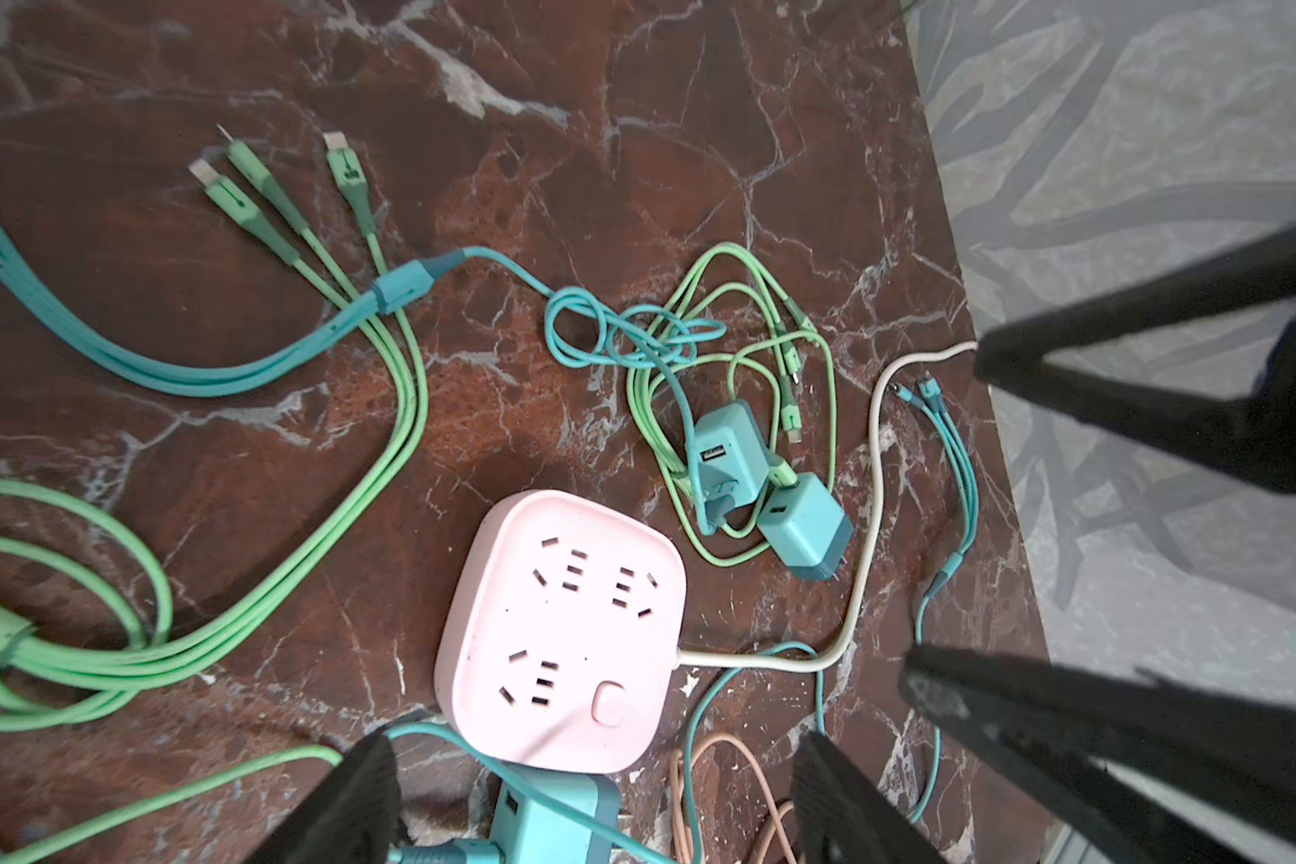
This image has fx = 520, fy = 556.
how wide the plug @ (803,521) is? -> Somewhere near 1.8 in.
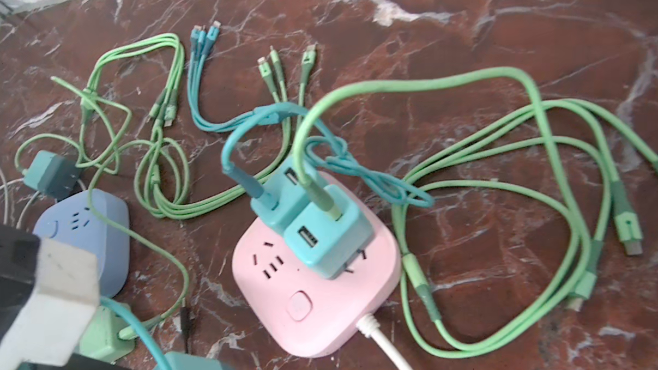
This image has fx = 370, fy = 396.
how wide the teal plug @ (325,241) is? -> Somewhere near 1.6 in.
